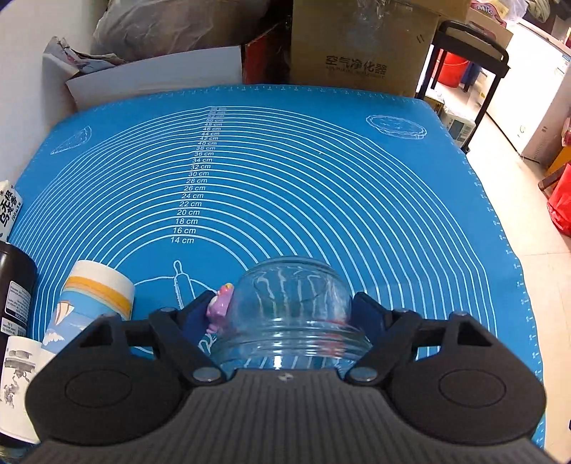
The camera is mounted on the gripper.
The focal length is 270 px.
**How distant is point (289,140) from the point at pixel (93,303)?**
Approximately 9.7 in.

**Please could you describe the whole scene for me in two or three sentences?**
A blue surface printed with white curved lines and centimetre labels fills most of the view, with a clear rounded object between black gripper fingers at the bottom. Several cylindrical items, some white and one dark, stand along the left edge. Boxes and a grey plastic bag are at the back, with a dark stool and a pale tiled floor to the right.

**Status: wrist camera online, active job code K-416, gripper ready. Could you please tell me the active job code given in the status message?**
K-416

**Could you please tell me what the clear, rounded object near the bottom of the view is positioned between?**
Two black gripper fingers

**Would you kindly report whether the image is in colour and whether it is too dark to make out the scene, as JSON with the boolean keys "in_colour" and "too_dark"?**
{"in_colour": true, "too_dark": false}

